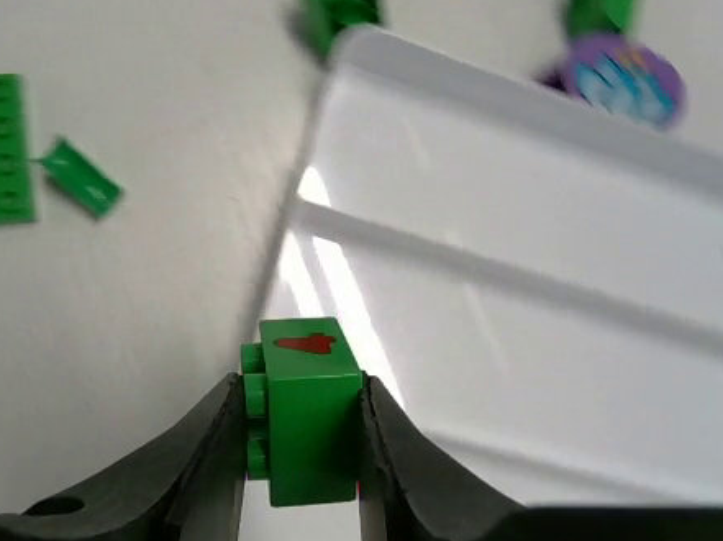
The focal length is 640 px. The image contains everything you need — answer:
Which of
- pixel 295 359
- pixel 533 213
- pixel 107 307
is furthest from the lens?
pixel 533 213

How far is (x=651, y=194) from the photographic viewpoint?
340 mm

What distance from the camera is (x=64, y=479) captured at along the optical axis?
0.266 m

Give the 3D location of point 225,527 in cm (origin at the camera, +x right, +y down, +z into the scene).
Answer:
(-2.4, 4.5, 10.9)

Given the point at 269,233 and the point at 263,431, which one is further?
the point at 269,233

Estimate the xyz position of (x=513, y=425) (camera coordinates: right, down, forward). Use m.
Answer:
(0.073, 0.075, 0.308)

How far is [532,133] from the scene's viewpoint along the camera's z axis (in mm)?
329

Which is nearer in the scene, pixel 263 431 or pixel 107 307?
pixel 263 431

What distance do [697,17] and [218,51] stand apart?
0.837ft

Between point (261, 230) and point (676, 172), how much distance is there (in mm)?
211

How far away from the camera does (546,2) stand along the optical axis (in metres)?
0.343

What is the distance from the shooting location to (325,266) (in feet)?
0.980

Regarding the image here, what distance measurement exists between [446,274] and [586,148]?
0.321 feet

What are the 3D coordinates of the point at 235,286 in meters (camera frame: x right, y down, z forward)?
(-0.058, 0.007, 0.292)

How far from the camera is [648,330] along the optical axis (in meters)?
0.329

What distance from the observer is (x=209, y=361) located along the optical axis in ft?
0.935

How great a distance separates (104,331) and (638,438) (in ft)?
0.860

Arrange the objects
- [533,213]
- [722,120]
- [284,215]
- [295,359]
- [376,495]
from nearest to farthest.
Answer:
[376,495], [295,359], [284,215], [533,213], [722,120]

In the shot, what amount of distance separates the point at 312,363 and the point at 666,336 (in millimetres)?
259

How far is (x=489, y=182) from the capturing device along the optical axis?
1.055 feet

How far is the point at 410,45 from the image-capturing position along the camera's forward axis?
0.288 m

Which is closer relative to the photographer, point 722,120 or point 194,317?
point 194,317

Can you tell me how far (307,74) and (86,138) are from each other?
0.349 ft
